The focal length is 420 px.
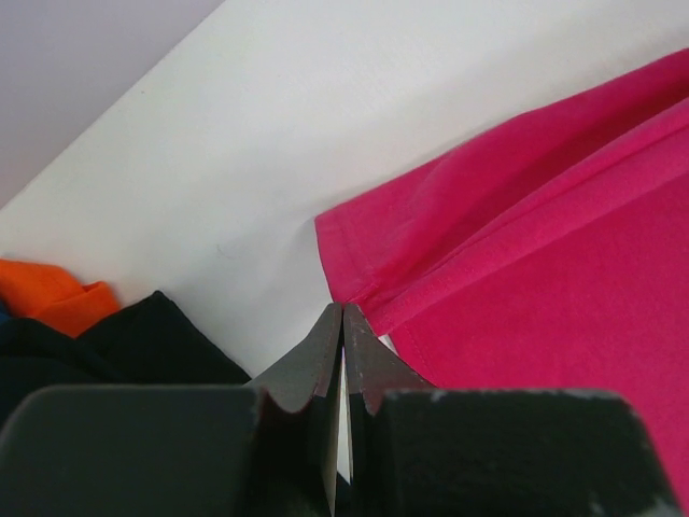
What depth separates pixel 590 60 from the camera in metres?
0.231

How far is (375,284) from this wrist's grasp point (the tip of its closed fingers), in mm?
78

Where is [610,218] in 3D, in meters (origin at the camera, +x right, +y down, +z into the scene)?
(0.145, -0.026, 0.231)

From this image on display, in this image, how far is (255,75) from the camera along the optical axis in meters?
0.250

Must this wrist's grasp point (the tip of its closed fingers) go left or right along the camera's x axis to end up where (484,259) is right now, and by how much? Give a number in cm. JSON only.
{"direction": "right", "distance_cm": 7.6}

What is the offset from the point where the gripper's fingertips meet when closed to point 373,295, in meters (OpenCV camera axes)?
(0.016, -0.001, 0.078)

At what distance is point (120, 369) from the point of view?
0.213m

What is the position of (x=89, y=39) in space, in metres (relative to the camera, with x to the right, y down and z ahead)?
(-0.130, -0.114, 0.211)

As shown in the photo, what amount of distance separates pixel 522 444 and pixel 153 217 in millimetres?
269

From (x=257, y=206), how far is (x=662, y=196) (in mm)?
228

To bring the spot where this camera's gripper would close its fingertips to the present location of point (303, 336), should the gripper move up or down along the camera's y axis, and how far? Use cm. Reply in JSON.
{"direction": "down", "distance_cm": 2.6}

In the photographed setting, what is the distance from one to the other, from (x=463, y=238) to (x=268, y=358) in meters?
0.135

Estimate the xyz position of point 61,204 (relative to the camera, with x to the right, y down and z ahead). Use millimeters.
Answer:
(-182, -39, 266)

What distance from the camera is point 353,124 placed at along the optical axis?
0.807ft

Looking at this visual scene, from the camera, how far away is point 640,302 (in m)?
0.233

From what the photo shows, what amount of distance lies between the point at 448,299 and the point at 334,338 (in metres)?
0.144

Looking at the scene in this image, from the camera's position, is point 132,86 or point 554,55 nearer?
point 554,55

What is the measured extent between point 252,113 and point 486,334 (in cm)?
18.8

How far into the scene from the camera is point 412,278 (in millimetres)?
229

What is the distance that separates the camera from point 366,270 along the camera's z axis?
0.224m

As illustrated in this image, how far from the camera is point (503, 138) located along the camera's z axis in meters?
0.221

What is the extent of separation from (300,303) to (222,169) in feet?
0.307

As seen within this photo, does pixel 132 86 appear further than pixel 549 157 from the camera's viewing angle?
Yes

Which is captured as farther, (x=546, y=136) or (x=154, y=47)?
(x=154, y=47)

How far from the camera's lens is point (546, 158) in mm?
217
